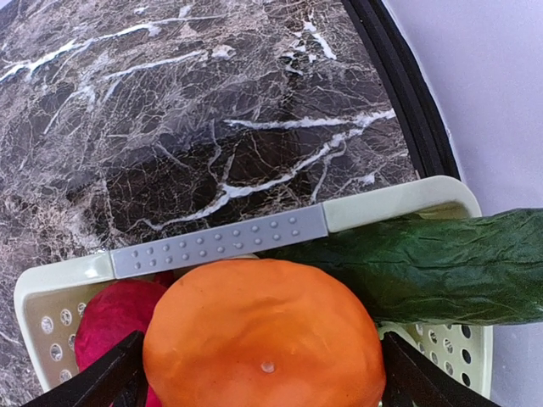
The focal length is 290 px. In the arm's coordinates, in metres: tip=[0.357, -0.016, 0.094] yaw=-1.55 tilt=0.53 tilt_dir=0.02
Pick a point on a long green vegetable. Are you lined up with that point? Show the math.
Long green vegetable: pixel (472, 271)
Going straight down, the gripper lands at: (264, 351)
Gap right in the picture ≈ 0.057 m
Gap up in the picture ≈ 0.031 m
Picture right, in the arm's axes = (cos(yaw), sin(yaw)) = (cos(-1.55), sin(-1.55)) = (0.021, -1.000)
Picture up, in the arm's axes = (-sin(yaw), cos(yaw)) = (1.000, 0.021)
Move = gap right · picture right + gap up · picture up = 0.057 · (0.021, -1.000) + 0.031 · (1.000, 0.021) = (0.032, -0.056) m
Goal = tip + move = (0.357, -0.016) + (0.032, -0.056) = (0.389, -0.072) m
Distance to move = √(0.032² + (-0.056)²) = 0.064 m
Lined up (within 0.02 m)? 0.064 ≥ 0.02, so no
